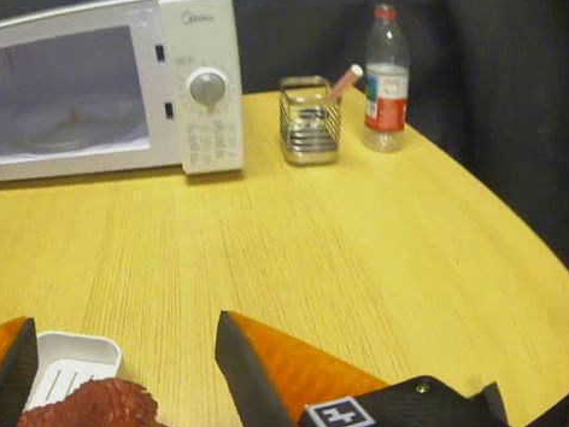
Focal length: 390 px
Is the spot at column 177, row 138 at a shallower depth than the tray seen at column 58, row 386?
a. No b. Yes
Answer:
a. No
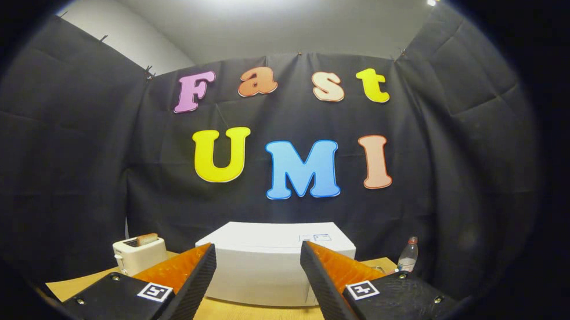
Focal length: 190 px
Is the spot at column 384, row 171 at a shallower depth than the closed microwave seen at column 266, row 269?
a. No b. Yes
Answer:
a. No
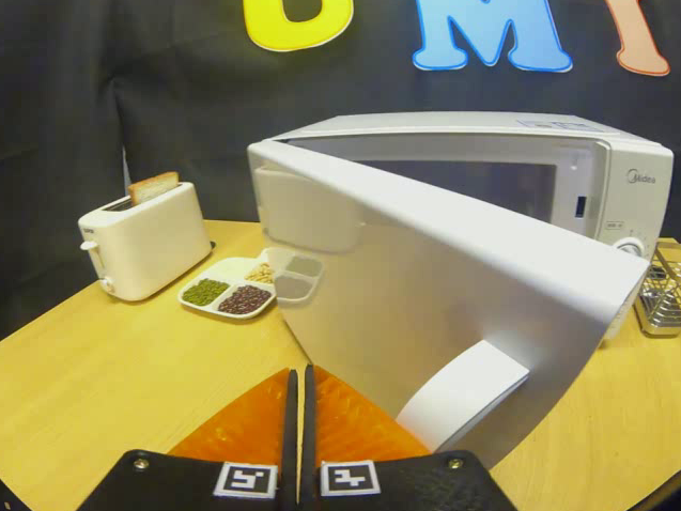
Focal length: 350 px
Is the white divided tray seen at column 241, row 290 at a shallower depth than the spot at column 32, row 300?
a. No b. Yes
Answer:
b. Yes
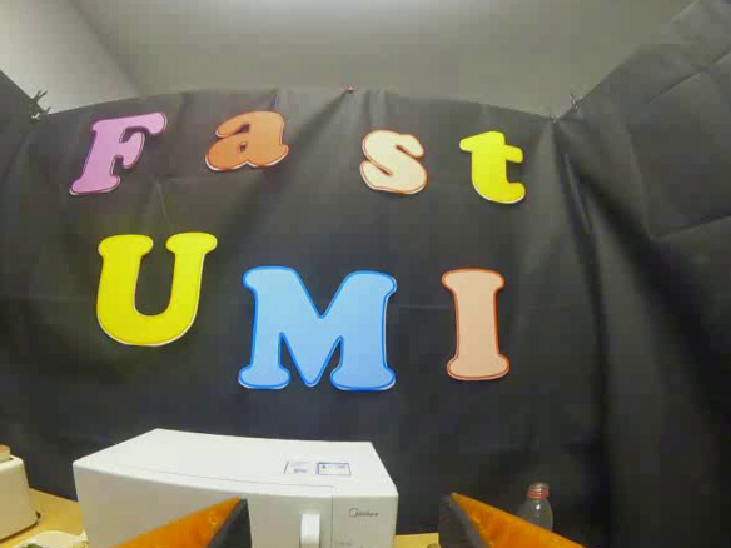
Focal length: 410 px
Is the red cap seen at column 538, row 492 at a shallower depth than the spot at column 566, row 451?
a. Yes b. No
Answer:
a. Yes
